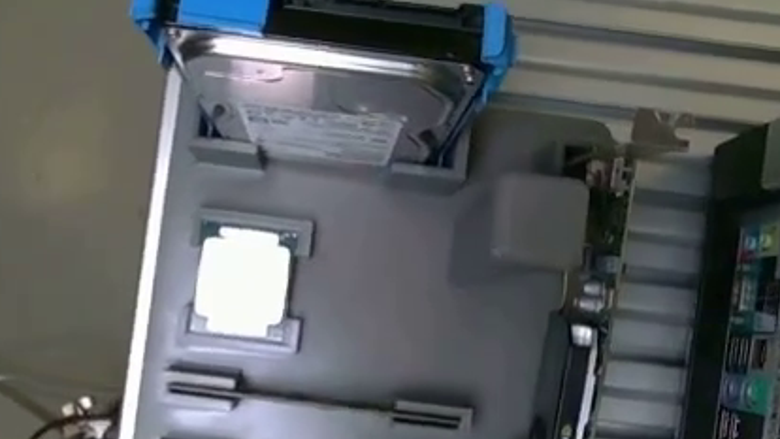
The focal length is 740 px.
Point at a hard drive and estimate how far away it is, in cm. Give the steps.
Pixel: (309, 72)
Edge pixels: (155, 46), (486, 97)
Size in the image = sqrt((486 - 155)**2 + (97 - 46)**2) = 335 px
Physical size ~ 10.8 cm
Distance from the camera = focal length * physical size / size in the image = 740 * 10.8 / 335 = 23.9 cm
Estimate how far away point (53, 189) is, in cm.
125.0
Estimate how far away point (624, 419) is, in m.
0.37
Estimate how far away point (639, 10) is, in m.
0.38
